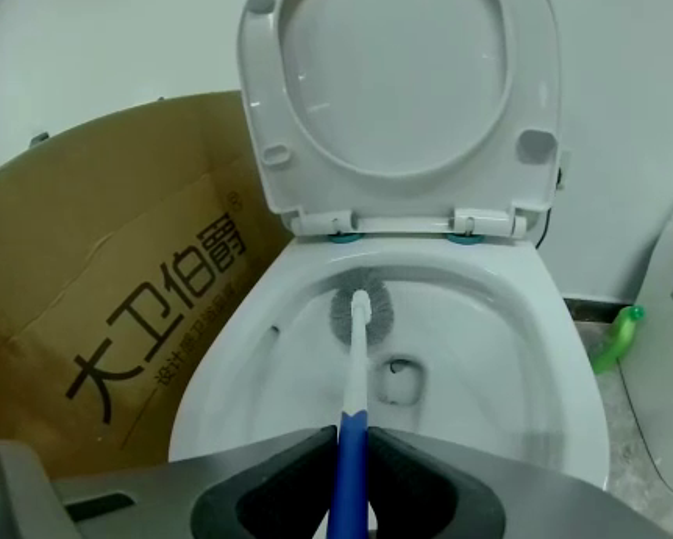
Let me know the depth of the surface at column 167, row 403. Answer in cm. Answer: About 24.3 centimeters from the camera.
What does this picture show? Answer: A gripper holds a blue and white brush inside a white toilet bowl, with a large piece of printed cardboard to the left.
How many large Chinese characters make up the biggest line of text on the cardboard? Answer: There are four large characters.
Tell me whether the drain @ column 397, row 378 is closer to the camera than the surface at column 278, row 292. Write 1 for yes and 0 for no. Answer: 0
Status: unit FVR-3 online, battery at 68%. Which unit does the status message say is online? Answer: Unit FVR-3
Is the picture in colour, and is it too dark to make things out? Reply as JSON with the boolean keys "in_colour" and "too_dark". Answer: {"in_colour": true, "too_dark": false}
